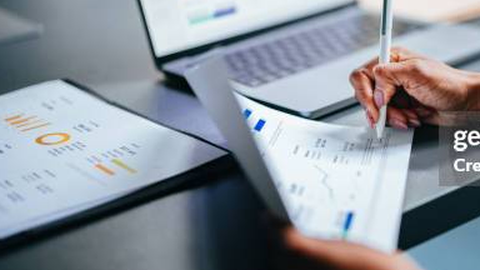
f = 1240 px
Between the white pen at x=385, y=50 and the laptop keyboard at x=308, y=48, the one that lies farther from the camera is the laptop keyboard.
distance from the white pen at x=385, y=50 to the laptop keyboard at x=308, y=48 is roughly 0.19 meters
